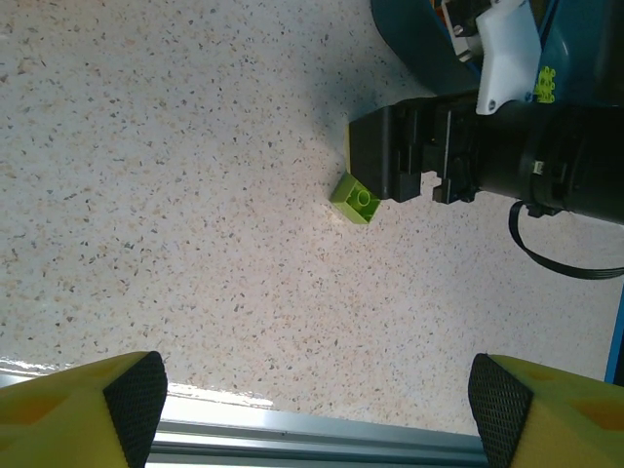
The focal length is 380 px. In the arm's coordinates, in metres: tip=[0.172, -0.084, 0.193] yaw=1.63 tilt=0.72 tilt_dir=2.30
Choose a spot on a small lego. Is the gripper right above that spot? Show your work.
Small lego: pixel (356, 198)
Where the gripper would land: (156, 274)
Error right in the picture ~ 0.149 m
Error up in the picture ~ 0.052 m
Picture right, in the arm's axes = (cos(yaw), sin(yaw)) = (cos(1.63), sin(1.63)) = (-0.059, 0.998)
Picture up, in the arm's axes = (-sin(yaw), cos(yaw)) = (-0.998, -0.059)
Move = error right * picture right + error up * picture up = 0.149 * (-0.059, 0.998) + 0.052 * (-0.998, -0.059) = (-0.061, 0.146) m
New position = tip + move = (0.172, -0.084) + (-0.061, 0.146) = (0.111, 0.062) m
Distance to move = sqrt((-0.061)**2 + 0.146**2) = 0.158 m
Lined up (within 0.02 m)? 0.158 >= 0.02, so no
